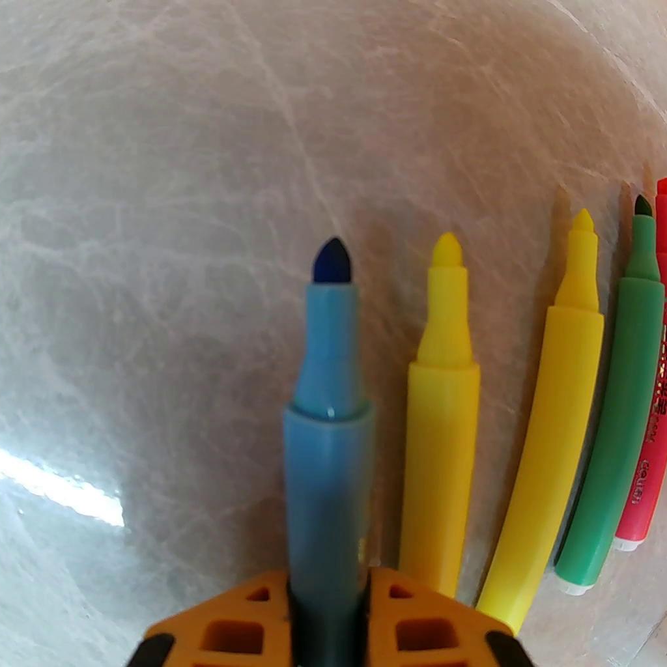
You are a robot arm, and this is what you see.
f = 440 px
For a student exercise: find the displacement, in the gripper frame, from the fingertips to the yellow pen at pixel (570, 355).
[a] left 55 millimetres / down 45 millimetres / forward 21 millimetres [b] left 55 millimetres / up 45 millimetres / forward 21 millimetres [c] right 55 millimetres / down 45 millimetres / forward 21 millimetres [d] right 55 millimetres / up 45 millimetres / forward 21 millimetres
d
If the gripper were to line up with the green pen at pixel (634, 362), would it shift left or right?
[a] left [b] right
b
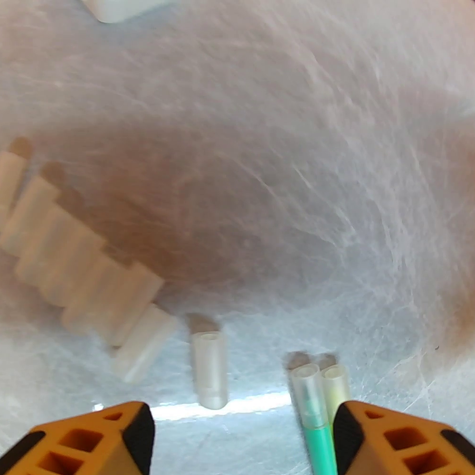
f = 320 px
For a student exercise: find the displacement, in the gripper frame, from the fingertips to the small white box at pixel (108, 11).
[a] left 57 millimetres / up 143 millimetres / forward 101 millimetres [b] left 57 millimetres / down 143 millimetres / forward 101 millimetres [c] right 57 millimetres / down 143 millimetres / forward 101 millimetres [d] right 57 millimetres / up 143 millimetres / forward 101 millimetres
a
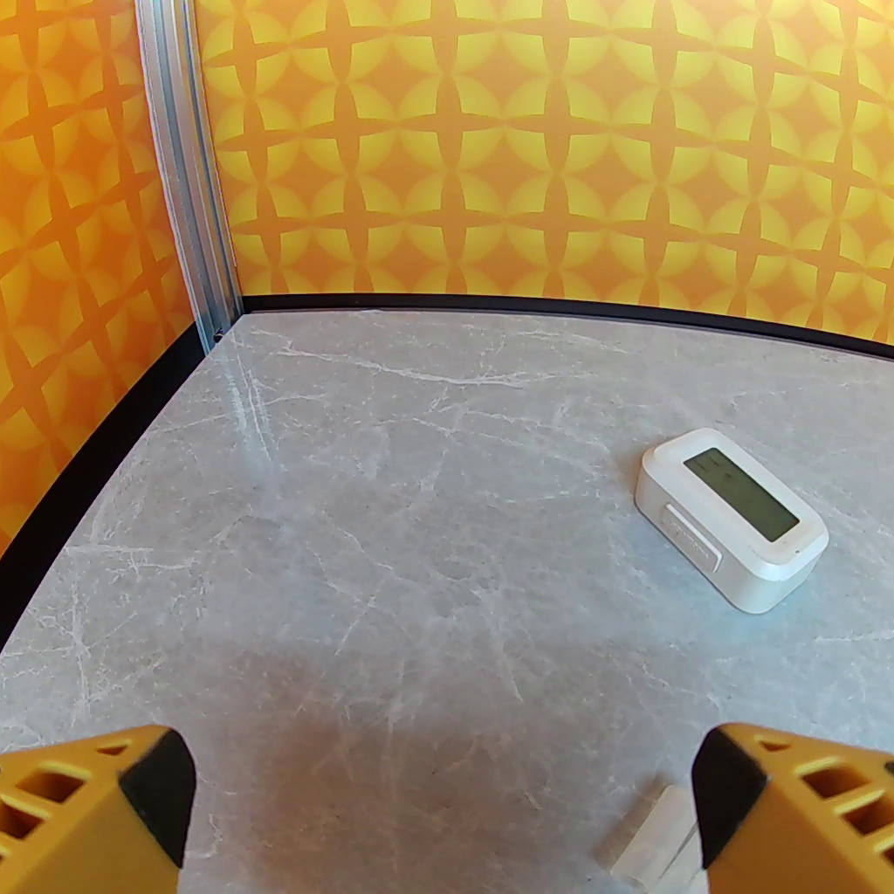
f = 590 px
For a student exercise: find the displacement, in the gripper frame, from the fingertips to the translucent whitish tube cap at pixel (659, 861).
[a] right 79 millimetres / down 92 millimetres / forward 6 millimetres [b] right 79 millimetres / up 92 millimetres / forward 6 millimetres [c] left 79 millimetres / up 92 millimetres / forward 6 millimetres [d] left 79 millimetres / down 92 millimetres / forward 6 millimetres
a
